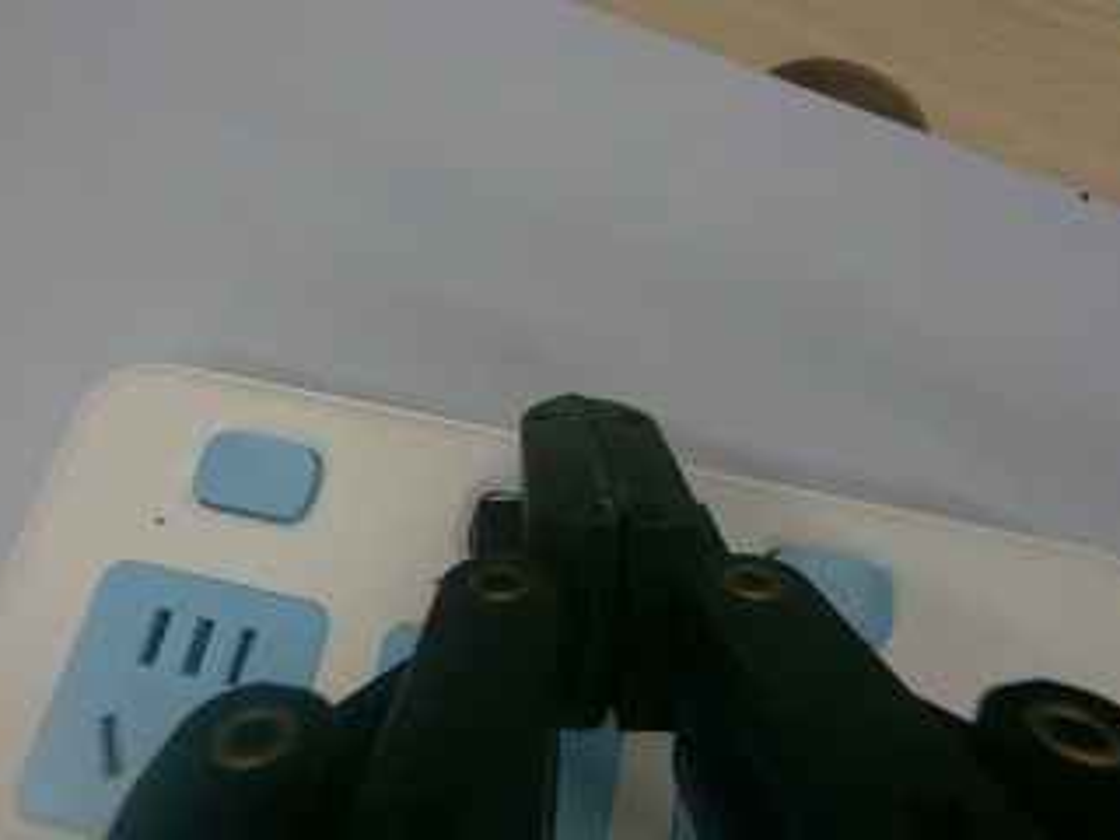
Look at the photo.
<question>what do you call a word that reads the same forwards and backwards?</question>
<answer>It's called a palindrome.</answer>
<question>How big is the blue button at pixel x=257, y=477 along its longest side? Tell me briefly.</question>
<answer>close to 1.9 cm</answer>
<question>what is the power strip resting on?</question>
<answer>It's resting on a plain pale grey surface.</answer>
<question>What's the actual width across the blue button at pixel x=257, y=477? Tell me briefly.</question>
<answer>Close to 1.2 cm.</answer>
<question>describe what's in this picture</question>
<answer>A closed black gripper is over a white power strip with light blue sockets and buttons, lying on a pale grey surface with some light wood showing at the top right.</answer>
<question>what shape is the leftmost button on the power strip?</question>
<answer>rounded rectangle</answer>
